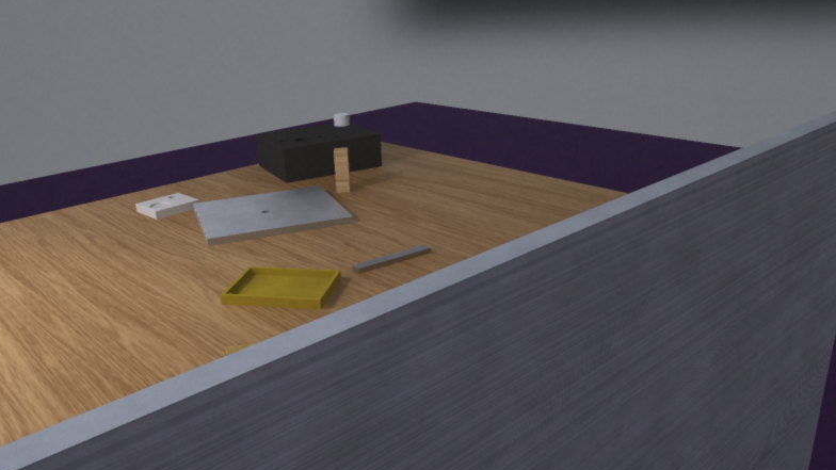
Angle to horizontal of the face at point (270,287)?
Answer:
0°
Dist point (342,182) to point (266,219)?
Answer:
179 millimeters
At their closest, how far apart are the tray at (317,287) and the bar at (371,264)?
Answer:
24 millimeters
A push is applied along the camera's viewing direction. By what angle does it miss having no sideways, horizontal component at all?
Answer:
70°
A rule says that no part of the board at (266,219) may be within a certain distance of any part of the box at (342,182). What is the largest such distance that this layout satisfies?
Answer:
21 millimeters
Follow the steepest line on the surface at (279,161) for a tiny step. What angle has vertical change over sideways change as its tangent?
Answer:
90°
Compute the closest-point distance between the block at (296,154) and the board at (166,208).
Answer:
166 millimeters
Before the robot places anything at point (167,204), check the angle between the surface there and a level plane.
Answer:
2°
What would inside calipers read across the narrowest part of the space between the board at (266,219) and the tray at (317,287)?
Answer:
123 millimeters
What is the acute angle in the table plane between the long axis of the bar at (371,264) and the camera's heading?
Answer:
55°
